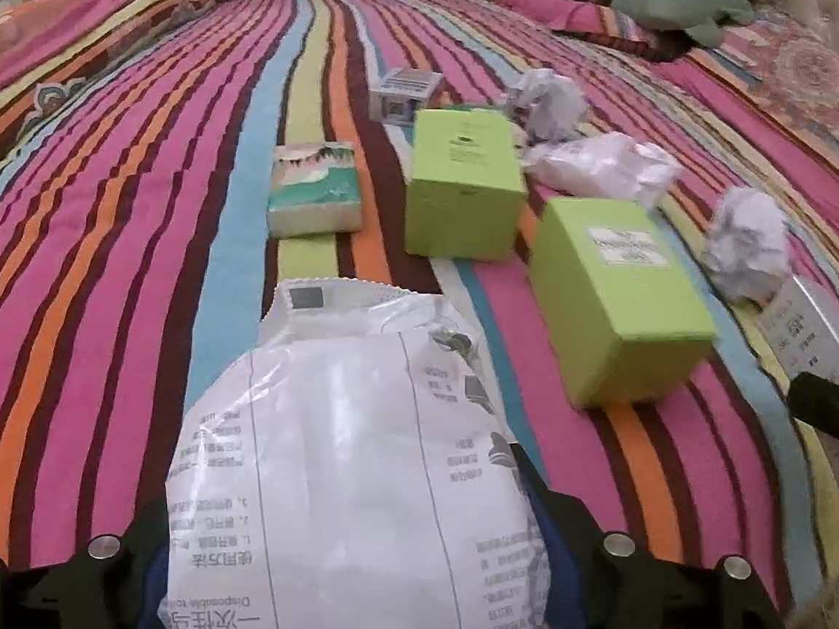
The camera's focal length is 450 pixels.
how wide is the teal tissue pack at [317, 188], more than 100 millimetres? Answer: no
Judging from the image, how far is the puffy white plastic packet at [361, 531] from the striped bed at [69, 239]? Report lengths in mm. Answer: about 269 millimetres
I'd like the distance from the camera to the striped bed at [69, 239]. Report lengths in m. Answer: about 0.240 metres
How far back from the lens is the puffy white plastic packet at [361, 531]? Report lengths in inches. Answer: about 3.1 inches
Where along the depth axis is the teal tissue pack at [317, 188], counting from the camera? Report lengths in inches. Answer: about 8.9 inches
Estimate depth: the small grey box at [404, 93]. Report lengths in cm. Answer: about 30.5 centimetres
